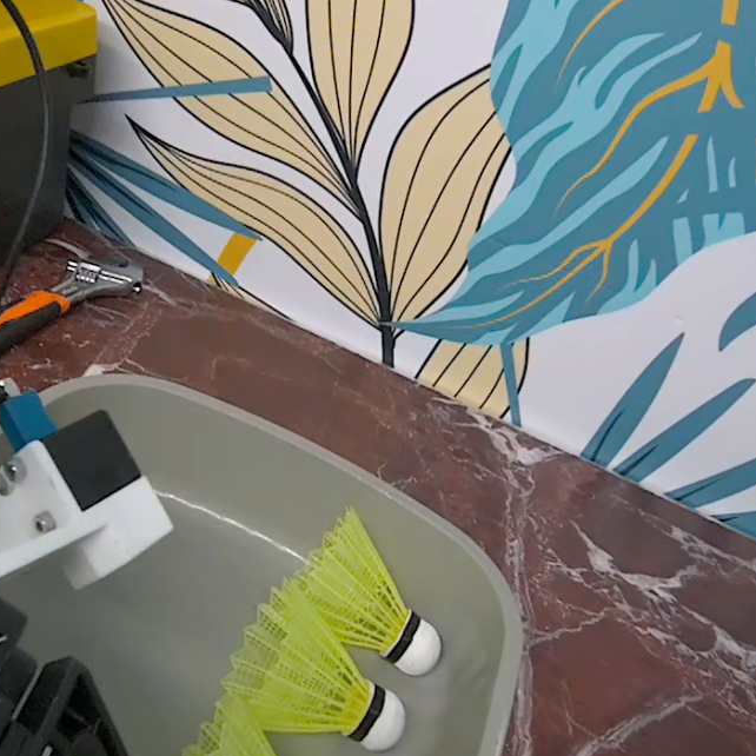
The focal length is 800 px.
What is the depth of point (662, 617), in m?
0.478
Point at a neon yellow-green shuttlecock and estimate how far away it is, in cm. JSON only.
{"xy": [302, 689], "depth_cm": 32.6}
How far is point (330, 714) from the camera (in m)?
0.337
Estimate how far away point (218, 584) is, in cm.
40.8
